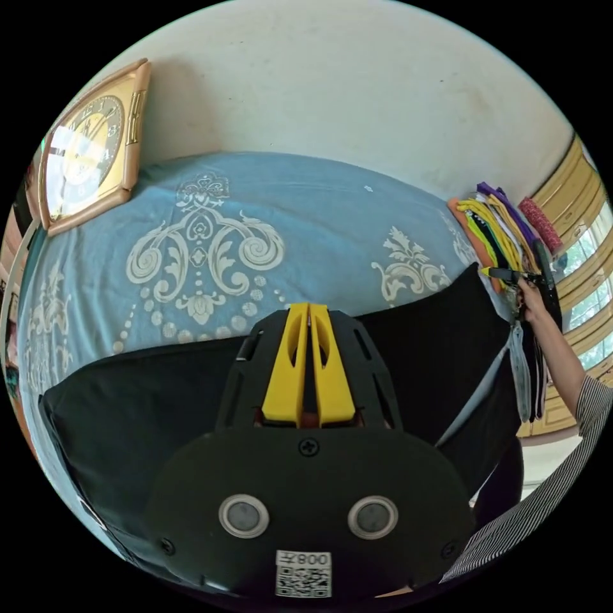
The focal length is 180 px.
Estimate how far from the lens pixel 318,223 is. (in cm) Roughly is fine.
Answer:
about 31 centimeters
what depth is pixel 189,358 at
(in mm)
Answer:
about 180 millimeters
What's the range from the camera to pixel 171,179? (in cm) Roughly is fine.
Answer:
about 27 centimeters
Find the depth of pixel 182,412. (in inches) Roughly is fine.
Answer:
about 6 inches
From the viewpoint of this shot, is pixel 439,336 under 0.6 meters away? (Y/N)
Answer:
Y
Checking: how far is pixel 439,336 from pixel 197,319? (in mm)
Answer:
about 406 millimeters
